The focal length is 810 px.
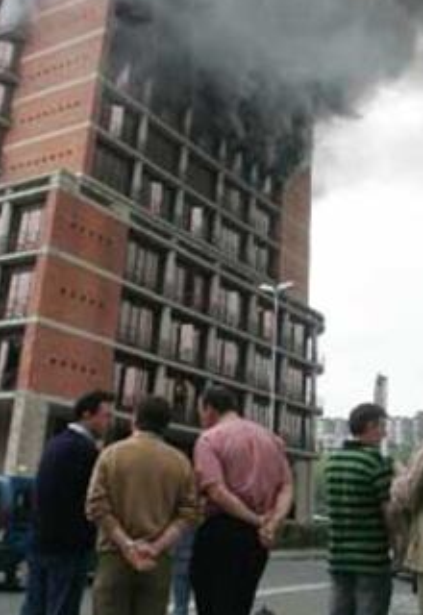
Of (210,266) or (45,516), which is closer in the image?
(45,516)

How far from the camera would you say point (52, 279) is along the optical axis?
107ft

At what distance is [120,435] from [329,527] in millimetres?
1692

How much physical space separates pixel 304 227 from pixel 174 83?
15334 mm

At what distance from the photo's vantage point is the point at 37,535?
13.1 ft

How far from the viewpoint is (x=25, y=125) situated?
39524 millimetres

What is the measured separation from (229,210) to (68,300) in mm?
16163

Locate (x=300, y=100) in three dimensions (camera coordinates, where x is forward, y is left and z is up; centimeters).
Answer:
(4162, -467, 1087)

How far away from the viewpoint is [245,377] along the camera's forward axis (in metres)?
44.7

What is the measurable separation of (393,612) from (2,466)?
24987mm

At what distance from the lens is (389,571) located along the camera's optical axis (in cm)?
395

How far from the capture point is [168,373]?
127ft

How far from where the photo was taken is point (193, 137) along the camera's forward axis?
44.1 meters

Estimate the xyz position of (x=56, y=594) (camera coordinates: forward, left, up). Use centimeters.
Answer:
(388, 69, -128)

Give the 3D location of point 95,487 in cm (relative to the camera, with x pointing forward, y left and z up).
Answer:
(361, 49, -76)

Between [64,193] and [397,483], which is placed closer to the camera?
[397,483]

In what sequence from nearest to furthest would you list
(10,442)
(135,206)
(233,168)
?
(10,442) < (135,206) < (233,168)

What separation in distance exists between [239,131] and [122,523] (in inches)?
1733

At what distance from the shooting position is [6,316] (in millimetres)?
33258

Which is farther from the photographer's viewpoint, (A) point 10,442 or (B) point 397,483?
(A) point 10,442

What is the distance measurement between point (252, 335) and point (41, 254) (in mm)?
16018

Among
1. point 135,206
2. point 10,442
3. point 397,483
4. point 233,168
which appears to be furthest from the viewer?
point 233,168

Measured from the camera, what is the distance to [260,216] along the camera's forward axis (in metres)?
49.9
